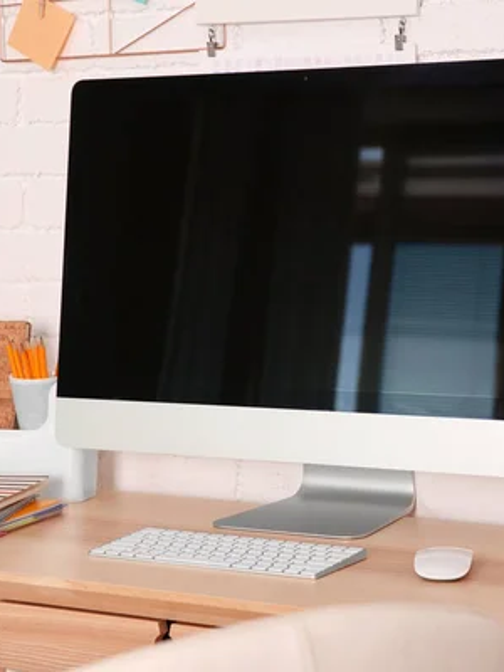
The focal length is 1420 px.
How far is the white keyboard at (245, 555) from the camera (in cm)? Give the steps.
Edges: (114, 540), (353, 564)
Physical size parallel to the image plane ≈ 27.9 cm
Size in the image = √((353 − 114)² + (564 − 540)²) = 240 px
Depth = focal length × physical size / size in the image = 1420 × 27.9 / 240 = 165.1 cm
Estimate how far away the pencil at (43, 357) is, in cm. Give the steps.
Edges: (40, 337), (44, 378)
Physical size parallel to the image plane ≈ 6.2 cm
Size in the image = √((44 − 40)² + (378 − 337)²) = 41 px
Depth = focal length × physical size / size in the image = 1420 × 6.2 / 41 = 214.7 cm
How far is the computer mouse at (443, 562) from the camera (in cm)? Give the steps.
Edges: (413, 564), (472, 564)
Physical size parallel to the image plane ≈ 6.6 cm
Size in the image = 472 − 413 = 59 px
Depth = focal length × physical size / size in the image = 1420 × 6.6 / 59 = 158.8 cm
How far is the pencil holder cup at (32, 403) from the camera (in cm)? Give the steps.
Edges: (32, 379), (32, 430)
Physical size parallel to the image plane ≈ 7.5 cm
Size in the image = 430 − 379 = 51 px
Depth = focal length × physical size / size in the image = 1420 × 7.5 / 51 = 208.8 cm
